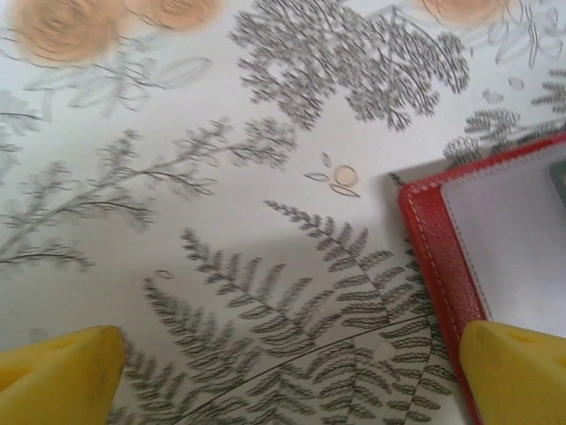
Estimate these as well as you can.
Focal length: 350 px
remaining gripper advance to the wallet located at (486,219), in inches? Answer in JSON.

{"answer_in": 1.2}

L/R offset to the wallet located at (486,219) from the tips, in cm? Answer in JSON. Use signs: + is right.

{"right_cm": 6.4}

